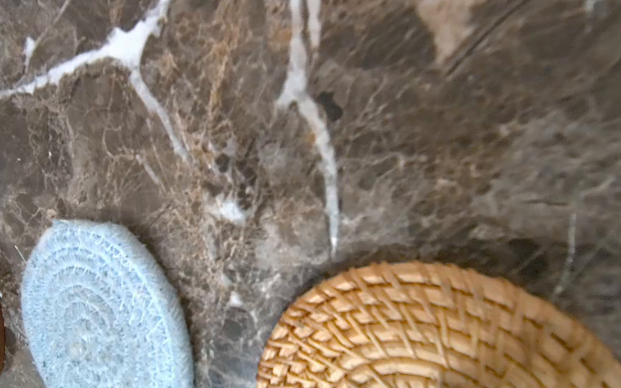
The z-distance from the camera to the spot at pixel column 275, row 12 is 11 centimeters.
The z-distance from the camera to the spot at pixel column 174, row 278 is 13 centimeters.
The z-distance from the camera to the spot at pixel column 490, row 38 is 9 centimeters.
